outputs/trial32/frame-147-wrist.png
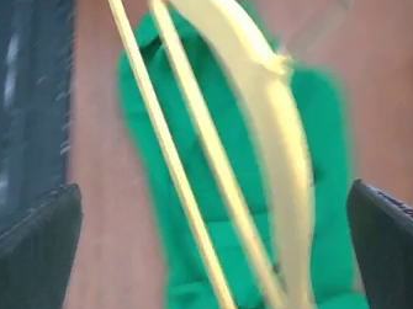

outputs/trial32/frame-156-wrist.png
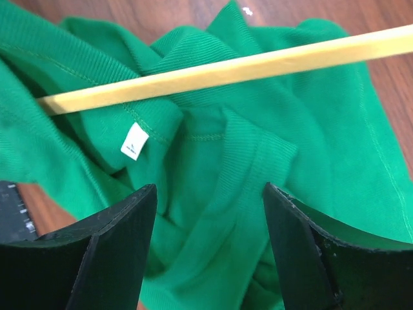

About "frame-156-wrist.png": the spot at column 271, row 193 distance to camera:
13.0 cm.
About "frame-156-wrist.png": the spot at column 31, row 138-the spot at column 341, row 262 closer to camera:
The spot at column 341, row 262.
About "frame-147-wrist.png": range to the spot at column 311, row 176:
49.0 cm.
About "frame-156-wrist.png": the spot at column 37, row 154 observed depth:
16.1 cm.
